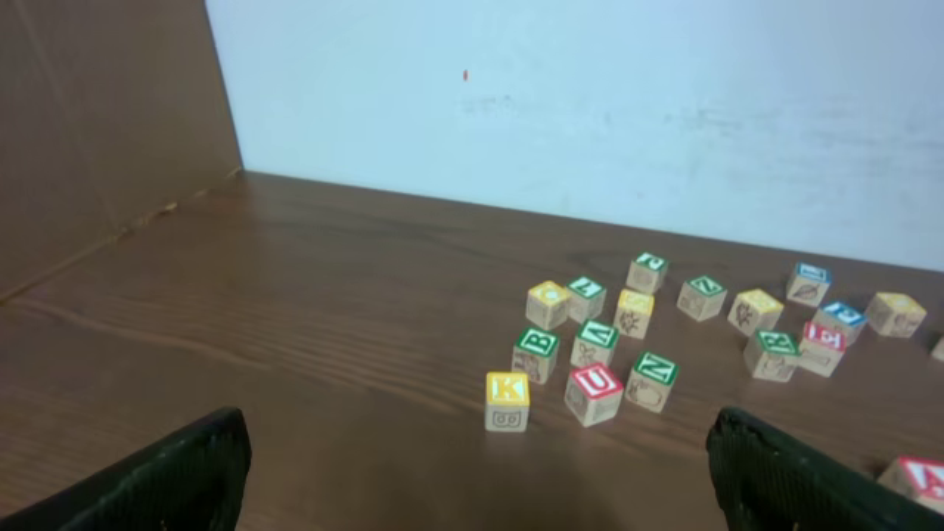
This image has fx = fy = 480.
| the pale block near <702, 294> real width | 4.3 cm |
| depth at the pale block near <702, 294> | 45.1 cm |
